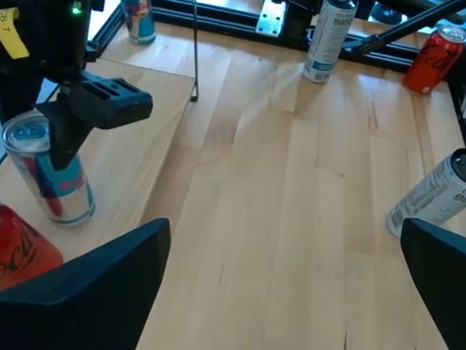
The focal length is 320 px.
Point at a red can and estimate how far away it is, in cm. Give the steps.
Pixel: (443, 47)
Opposite edges: (422, 49), (449, 68)
Span in pixels = √((449 − 422)² + (68 − 49)²) = 33 px
True span ≈ 6.3 cm
Distance = focal length × true span / span in pixels = 320 × 6.3 / 33 = 61.1 cm
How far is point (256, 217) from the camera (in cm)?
46.0
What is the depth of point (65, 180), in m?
0.306
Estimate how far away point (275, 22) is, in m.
0.701
